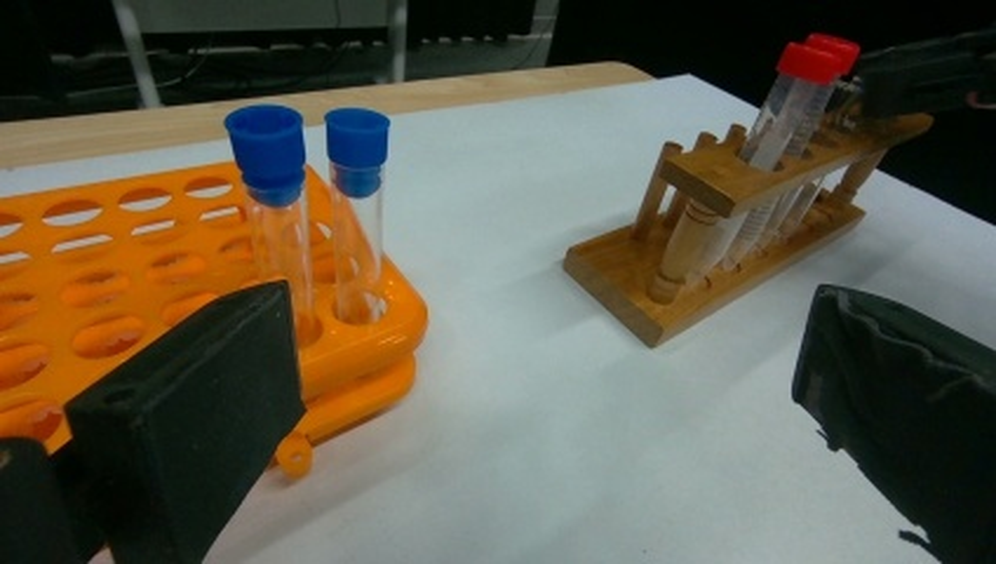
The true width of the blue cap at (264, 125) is 14 mm.
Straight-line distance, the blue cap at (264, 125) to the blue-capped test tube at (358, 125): 22 mm.
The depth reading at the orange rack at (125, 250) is 173 mm.
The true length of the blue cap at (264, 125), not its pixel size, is 23 mm.
